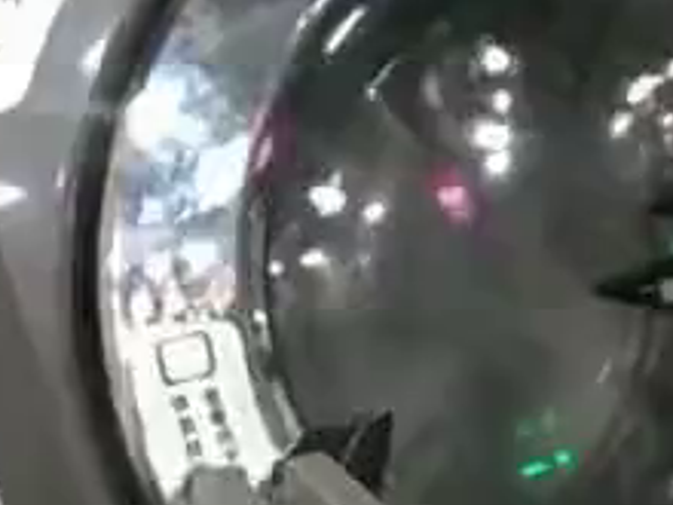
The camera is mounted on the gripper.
Prompt: Compute the depth of point (224, 62) in camera coordinates.
Response: 21.1 in

Prompt: Less than 10 in from the camera: is that where point (457, 197) is?
Response: no

Prompt: Say the depth of point (445, 478).
Response: 22.1 in

